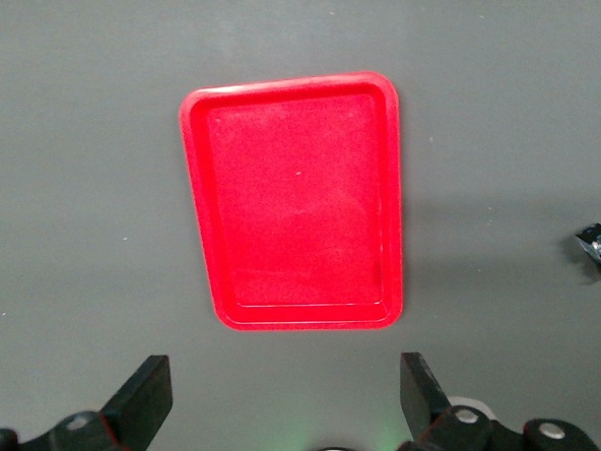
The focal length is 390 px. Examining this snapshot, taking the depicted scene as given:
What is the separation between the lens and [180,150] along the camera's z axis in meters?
0.528

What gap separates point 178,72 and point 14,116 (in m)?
0.247

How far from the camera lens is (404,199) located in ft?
1.652

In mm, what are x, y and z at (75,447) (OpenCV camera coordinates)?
(-54, 54, 95)

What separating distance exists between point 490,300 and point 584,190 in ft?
0.587

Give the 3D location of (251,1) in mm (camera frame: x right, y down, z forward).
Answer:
(-57, -261, 461)

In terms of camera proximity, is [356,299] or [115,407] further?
[356,299]

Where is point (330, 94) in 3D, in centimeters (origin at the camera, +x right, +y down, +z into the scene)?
(3.6, -15.6, 47.3)

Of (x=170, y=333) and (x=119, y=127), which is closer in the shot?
(x=119, y=127)

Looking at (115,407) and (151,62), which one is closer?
(115,407)

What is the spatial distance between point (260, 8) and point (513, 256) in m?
0.441

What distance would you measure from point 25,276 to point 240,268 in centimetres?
35.1

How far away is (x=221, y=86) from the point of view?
495 millimetres

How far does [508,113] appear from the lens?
45.5cm

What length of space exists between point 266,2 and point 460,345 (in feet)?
1.696

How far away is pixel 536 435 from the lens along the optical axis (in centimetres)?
9.3

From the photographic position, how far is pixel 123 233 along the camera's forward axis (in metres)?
0.578

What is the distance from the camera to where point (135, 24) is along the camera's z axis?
48.8cm

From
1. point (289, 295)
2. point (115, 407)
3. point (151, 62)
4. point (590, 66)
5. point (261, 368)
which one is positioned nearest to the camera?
point (115, 407)

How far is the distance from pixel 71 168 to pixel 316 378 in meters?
0.471

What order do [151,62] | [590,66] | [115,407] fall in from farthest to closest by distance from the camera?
[151,62], [590,66], [115,407]

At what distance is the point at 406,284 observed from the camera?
0.538 metres

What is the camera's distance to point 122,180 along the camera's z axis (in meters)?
0.553
